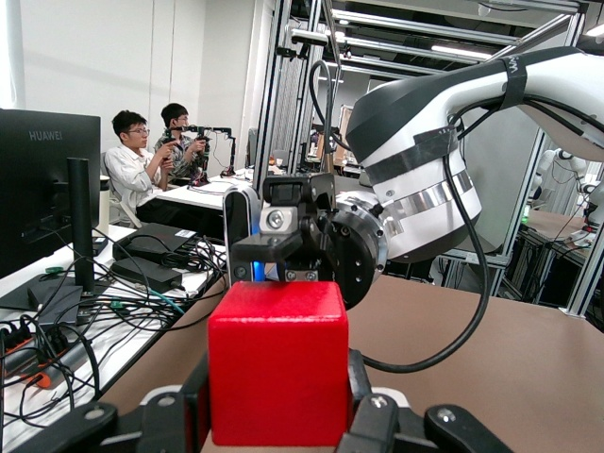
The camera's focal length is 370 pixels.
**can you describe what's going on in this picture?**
it looks like a robotics lab, with a white and black robot arm over a brown table and a red block held up close to the camera. on the left there's a huawei monitor and a mess of cables on a white table. two people are sitting in the background, busy with some equipment.

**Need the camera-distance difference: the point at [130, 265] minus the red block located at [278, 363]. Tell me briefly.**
34.5 inches.

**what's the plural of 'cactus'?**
cacti or cactuses

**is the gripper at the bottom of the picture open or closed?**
closed around the red block

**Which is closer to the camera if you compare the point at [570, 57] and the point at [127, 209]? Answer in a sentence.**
The point at [570, 57] is closest.

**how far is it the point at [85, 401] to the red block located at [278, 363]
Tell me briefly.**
Just about 24.1 inches.

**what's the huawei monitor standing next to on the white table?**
a tangle of cables and black boxes

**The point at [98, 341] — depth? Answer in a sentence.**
I'd estimate 28.6 inches.

